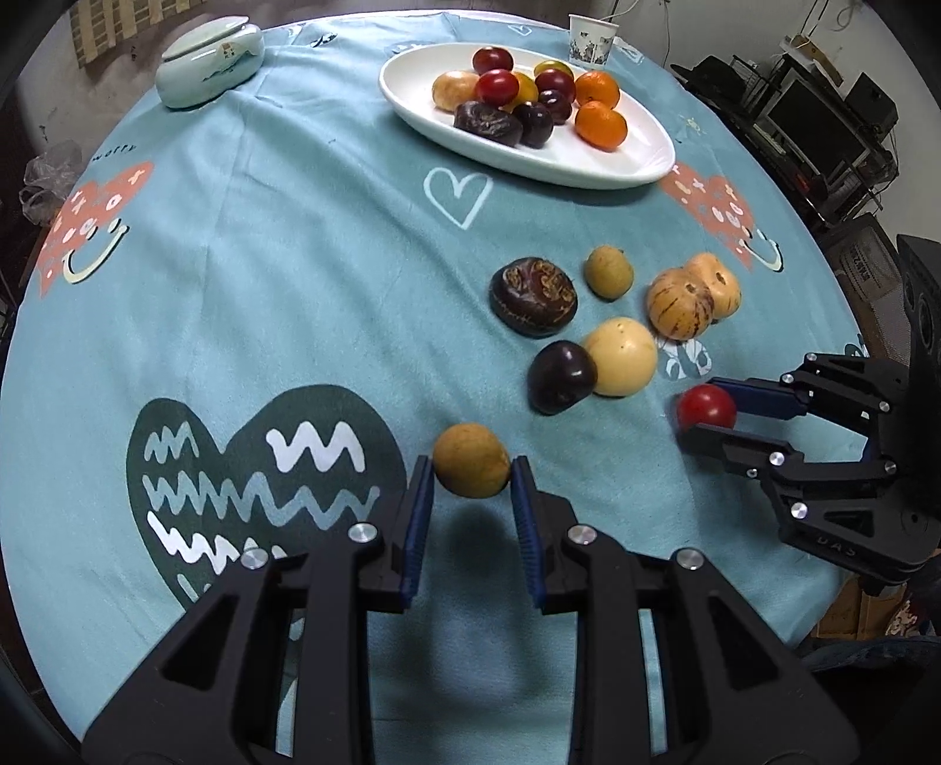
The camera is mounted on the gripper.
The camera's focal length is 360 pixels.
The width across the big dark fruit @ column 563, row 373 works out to 31 mm.
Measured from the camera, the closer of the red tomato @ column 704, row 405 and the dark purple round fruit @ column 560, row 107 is the red tomato.
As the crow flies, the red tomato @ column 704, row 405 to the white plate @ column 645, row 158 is 226 mm.
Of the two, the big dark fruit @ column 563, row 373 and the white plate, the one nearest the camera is the big dark fruit.
